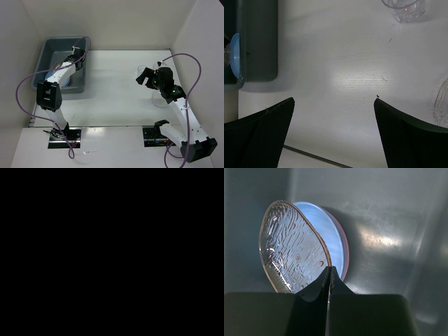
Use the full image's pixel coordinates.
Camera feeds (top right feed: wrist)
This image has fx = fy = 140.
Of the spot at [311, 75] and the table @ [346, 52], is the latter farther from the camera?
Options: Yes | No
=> No
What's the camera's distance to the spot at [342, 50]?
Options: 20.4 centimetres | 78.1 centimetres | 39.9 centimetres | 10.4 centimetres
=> 39.9 centimetres
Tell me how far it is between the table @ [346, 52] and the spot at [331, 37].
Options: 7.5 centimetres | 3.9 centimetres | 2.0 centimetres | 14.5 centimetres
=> 7.5 centimetres
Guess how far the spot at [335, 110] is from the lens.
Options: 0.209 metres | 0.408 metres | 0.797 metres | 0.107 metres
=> 0.408 metres
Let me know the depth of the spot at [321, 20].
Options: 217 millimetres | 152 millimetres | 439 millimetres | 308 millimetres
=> 439 millimetres
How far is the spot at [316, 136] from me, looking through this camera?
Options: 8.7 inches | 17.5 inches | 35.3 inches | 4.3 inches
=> 17.5 inches
